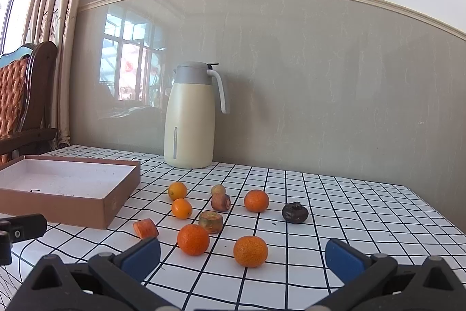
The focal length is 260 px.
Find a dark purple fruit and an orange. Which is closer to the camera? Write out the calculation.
Dark purple fruit: at (294, 212), depth ≈ 40.5 cm
Orange: at (194, 239), depth ≈ 29.3 cm
Comparison: 29.3 < 40.5
Closer to the camera: orange
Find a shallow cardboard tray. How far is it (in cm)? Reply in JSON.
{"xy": [68, 184], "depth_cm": 45.5}
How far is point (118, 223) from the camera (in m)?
0.350
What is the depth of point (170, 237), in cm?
33.6
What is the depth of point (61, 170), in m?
0.487
